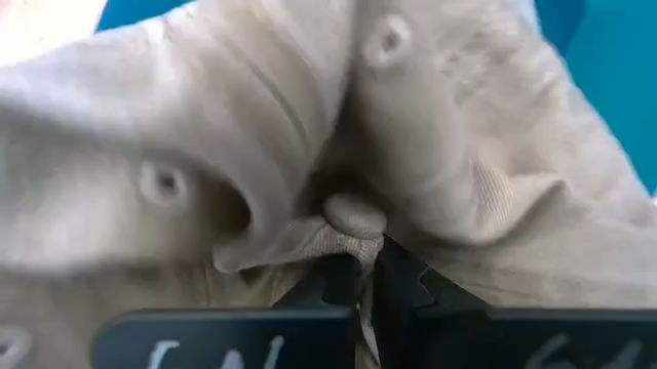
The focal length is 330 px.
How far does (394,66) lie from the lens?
0.08 metres

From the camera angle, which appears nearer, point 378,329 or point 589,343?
point 589,343

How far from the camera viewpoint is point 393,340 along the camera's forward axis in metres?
0.07

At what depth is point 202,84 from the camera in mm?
76

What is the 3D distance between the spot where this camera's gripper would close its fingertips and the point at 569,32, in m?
0.15

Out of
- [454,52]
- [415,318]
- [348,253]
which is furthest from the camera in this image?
[454,52]

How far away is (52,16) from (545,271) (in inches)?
8.94

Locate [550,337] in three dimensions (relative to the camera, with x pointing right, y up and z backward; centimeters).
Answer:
(2.3, -1.6, -3.4)

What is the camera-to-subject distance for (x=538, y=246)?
0.343 ft

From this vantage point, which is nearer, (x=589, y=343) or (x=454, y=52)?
(x=589, y=343)

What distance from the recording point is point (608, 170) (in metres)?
0.11

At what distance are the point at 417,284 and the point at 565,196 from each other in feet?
0.22

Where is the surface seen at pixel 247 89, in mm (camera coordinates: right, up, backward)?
(-19, 22, -76)

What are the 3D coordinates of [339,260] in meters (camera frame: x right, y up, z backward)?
(0.002, -0.018, -0.080)

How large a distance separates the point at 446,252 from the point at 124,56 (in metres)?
0.10

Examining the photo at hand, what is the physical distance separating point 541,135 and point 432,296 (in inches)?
3.23

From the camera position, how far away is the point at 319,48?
0.08 meters

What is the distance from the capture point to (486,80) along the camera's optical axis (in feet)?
0.36

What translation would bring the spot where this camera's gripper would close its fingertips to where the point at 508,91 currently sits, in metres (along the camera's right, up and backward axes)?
(0.050, 0.052, -0.003)

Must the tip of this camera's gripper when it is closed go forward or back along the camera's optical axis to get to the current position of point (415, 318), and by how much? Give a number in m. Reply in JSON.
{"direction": "back", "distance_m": 0.051}

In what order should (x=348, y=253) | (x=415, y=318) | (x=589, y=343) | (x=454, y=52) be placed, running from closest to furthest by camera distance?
(x=589, y=343) → (x=415, y=318) → (x=348, y=253) → (x=454, y=52)

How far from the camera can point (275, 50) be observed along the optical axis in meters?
0.07

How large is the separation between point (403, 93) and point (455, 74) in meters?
0.04

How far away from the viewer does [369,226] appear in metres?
0.09

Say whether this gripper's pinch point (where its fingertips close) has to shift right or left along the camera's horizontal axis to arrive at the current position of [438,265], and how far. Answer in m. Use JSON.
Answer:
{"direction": "right", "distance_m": 0.023}

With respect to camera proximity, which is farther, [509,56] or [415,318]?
[509,56]
